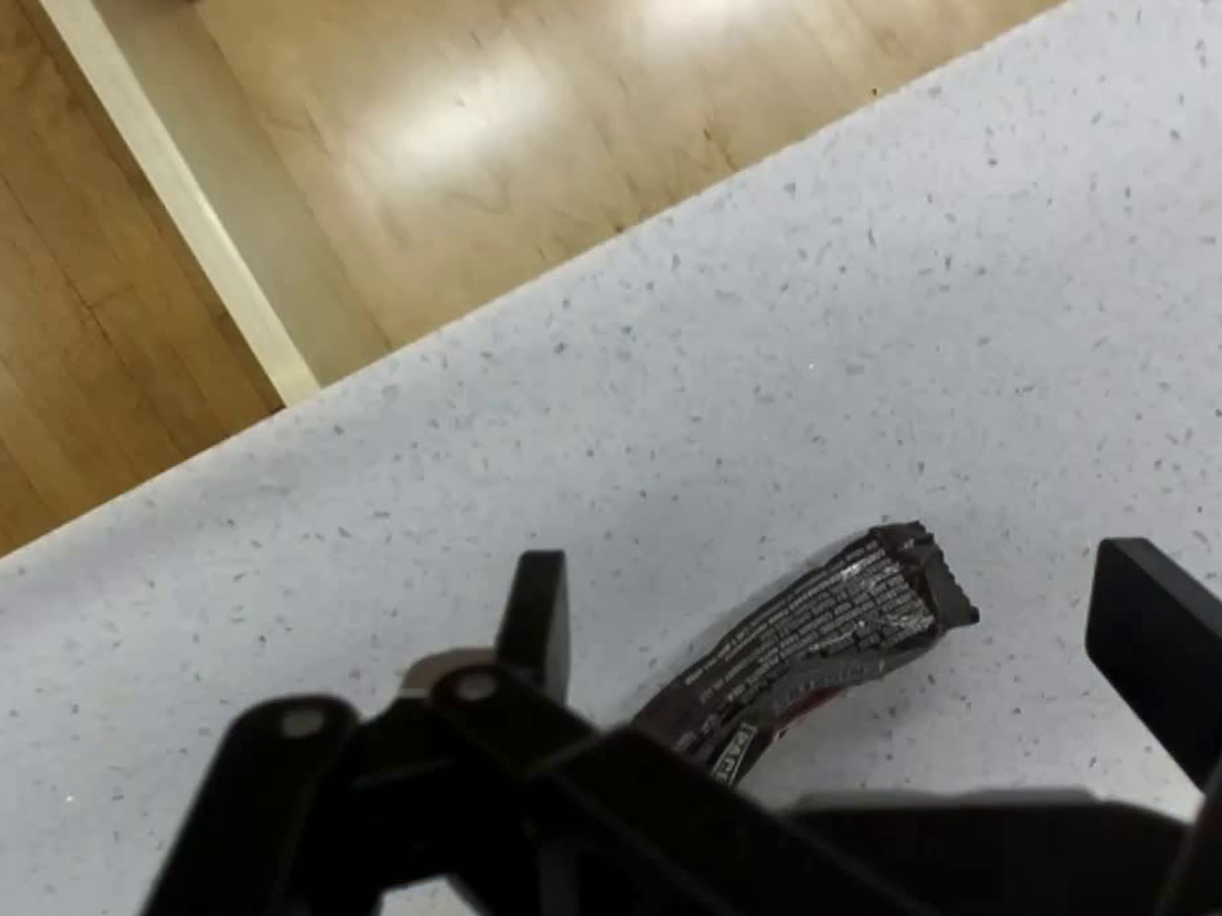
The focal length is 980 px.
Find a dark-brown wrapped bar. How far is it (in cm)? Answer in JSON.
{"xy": [813, 645], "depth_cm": 25.0}
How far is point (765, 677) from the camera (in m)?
0.25
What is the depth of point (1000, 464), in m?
0.25
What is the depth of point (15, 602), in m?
0.25
